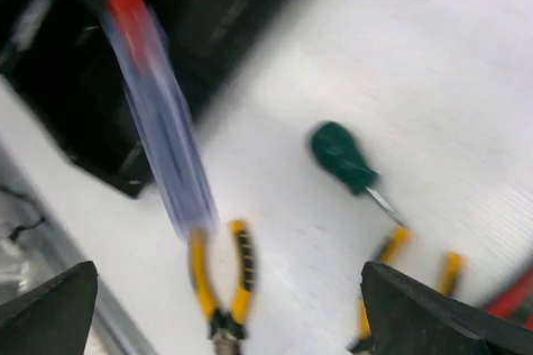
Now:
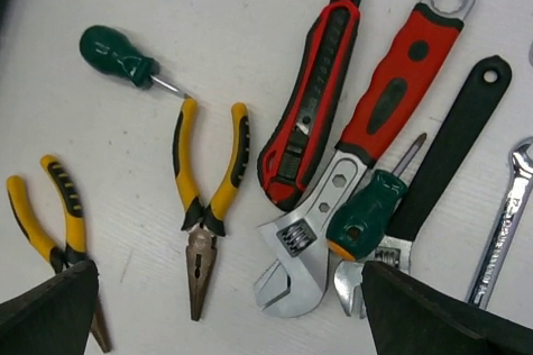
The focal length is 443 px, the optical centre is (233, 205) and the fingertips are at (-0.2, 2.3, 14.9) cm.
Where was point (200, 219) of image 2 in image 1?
[372, 352]
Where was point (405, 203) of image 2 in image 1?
out of view
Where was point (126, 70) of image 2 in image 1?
[348, 175]
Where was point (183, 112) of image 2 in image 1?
[392, 239]
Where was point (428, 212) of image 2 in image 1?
out of view
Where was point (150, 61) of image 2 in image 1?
[375, 175]
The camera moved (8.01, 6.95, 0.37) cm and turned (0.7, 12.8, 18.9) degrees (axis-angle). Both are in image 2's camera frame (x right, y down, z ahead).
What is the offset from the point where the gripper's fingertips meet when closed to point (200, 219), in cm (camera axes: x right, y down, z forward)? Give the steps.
Match in image 1: (372, 352)
Lens distortion: small
With the camera's turn undone = (372, 352) rotated by (-0.7, -12.8, -18.9) degrees = (309, 315)
Disparity in x = 309 − 200 = 109 px
Pixels from centre = 309 − 233 = 76 px
Depth = (focal length × move right − pixels from centre × move ahead) / disparity = (443 × 8.01 − 76 × 0.37) / 109 = (3548.43 − 28.12) / 109 = 3520.31 / 109 = 32.3 cm
Right of the camera = (x − centre x) × depth / focal length = (200 − 233) × 32.3 / 443 = -2.4 cm
Down from the camera = (y − centre y) × depth / focal length = (219 − 205) × 32.3 / 443 = 1.0 cm
From the fingertips = (right, down, depth) − fingertips = (-2.4, 1.0, 32.3) − (-0.2, 2.3, 14.9) = (-2.2, -1.3, 17.4) cm
Between the fingers? no
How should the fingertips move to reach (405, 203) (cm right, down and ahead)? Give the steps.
Match in image 1: out of view, so can't triangulate
Depth by eye ≈ 28.8 cm
Right of the camera = (x − centre x) × depth / focal length = (405 − 233) × 28.8 / 443 = 11.2 cm
Down from the camera = (y − centre y) × depth / focal length = (203 − 205) × 28.8 / 443 = -0.1 cm
From the fingertips = (right, down, depth) − fingertips = (11.2, -0.1, 28.8) − (-0.2, 2.3, 14.9) = (11.4, -2.4, 13.9) cm
Between the fingers? no
